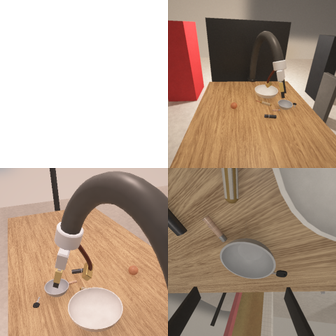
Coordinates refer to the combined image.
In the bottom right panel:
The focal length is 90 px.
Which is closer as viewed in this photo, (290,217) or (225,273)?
(290,217)

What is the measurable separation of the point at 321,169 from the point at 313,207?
2.9 cm

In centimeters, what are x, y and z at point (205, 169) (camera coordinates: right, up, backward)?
(-4.9, 8.8, -9.0)

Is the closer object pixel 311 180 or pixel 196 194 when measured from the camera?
pixel 311 180

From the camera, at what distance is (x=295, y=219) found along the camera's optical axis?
0.110 m

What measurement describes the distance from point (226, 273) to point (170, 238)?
0.490ft

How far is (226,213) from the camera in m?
0.119

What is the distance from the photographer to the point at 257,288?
0.270 meters

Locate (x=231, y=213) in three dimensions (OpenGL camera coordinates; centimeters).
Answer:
(-2.8, 5.4, -11.8)

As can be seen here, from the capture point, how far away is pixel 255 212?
0.368 ft

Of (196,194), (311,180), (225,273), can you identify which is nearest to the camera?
(311,180)

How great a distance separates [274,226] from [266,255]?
51mm

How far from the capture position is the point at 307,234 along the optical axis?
121 mm

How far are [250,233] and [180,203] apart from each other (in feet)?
0.359

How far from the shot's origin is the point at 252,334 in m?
1.348

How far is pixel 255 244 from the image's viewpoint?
0.352 ft

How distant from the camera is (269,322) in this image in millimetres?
1208
